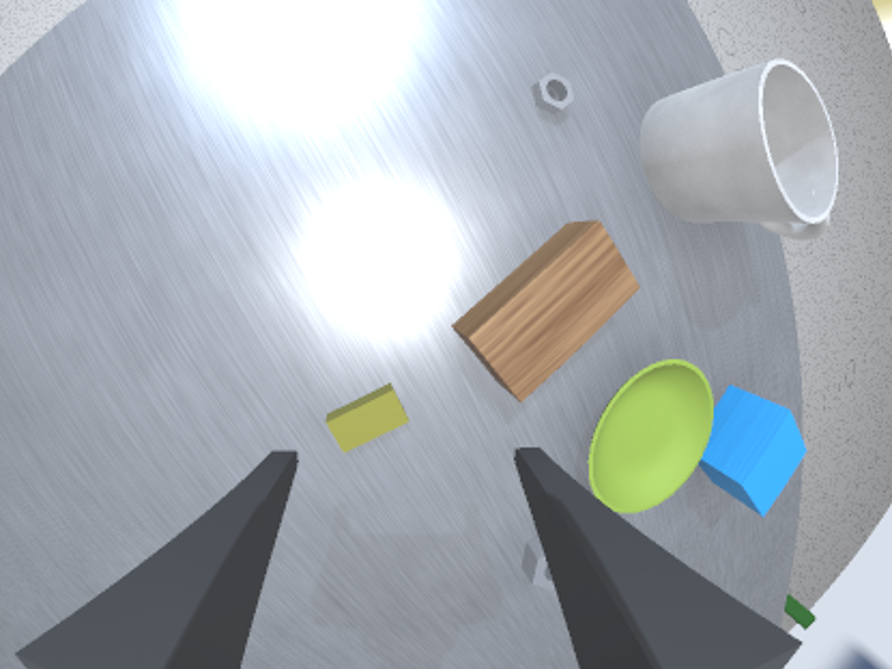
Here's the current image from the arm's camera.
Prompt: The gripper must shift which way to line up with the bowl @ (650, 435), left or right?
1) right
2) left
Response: 1

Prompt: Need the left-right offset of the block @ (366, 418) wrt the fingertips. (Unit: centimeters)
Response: left by 1.9 cm

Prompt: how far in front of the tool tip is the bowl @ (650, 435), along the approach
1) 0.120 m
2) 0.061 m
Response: 1

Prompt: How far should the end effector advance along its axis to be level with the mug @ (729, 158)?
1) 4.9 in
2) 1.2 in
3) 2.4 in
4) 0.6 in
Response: 3

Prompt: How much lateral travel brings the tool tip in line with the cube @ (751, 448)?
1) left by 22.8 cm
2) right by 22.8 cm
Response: 2

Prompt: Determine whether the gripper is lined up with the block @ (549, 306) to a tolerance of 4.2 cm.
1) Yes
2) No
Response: 2

